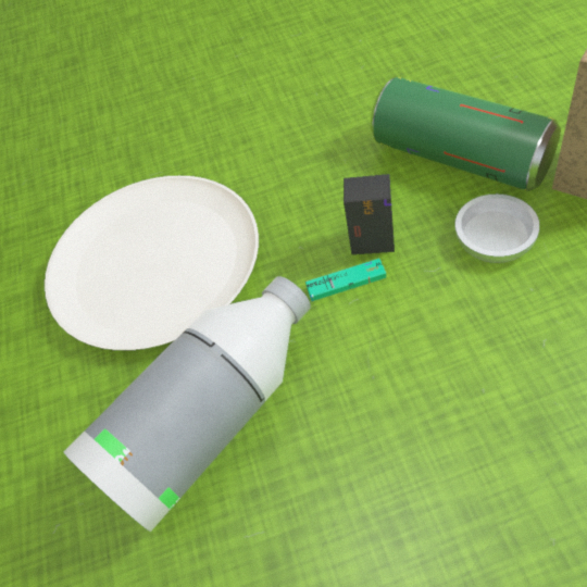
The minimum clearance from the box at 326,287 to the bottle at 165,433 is 2.0 cm.
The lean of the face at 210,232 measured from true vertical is 90°.
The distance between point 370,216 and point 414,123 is 9.4 cm.
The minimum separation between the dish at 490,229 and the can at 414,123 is 1.0 cm.
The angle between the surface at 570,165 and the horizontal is 90°.
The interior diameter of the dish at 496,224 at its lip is 4.9 cm.
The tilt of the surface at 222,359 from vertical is 66°.
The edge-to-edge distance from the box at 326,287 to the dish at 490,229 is 5.6 cm.
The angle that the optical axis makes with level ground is 54°.
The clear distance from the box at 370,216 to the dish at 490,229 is 4.4 cm.
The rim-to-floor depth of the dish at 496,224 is 1.1 cm.
